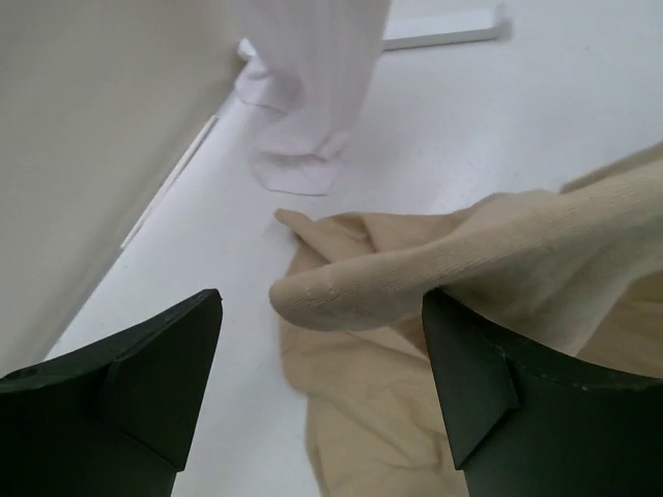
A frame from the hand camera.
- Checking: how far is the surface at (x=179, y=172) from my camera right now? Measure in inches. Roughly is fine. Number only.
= 23
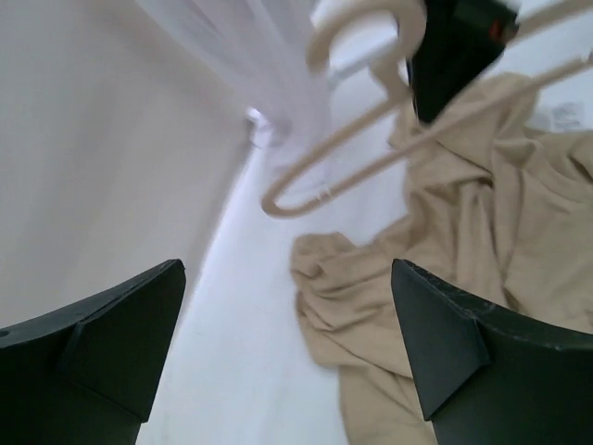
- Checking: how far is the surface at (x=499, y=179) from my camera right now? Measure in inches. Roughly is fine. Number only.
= 16
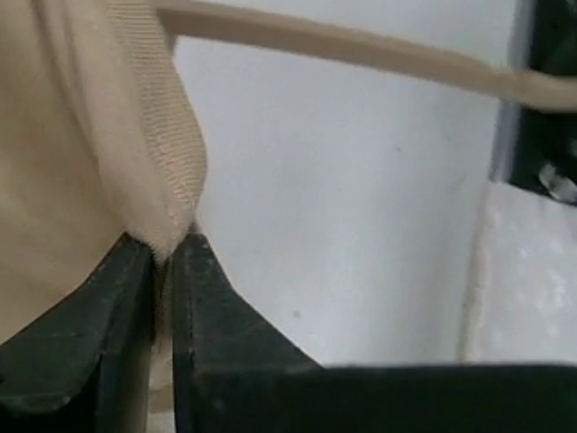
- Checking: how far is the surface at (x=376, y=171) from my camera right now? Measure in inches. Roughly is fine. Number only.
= 21
